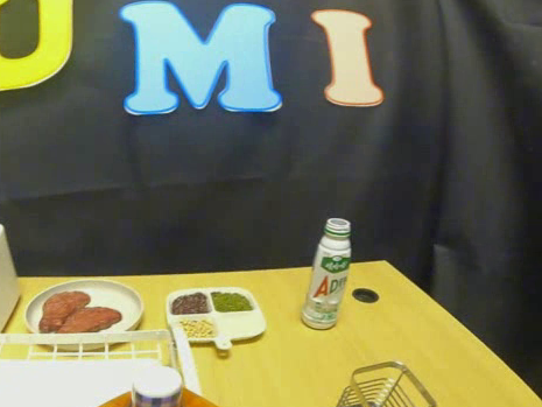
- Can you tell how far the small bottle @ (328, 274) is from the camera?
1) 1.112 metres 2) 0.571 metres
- 2) 0.571 metres
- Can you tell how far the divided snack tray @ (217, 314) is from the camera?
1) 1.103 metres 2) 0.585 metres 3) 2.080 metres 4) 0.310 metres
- 2) 0.585 metres
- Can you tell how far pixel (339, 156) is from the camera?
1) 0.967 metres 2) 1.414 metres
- 1) 0.967 metres
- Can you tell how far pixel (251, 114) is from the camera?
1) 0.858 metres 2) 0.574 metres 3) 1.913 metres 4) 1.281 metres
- 1) 0.858 metres
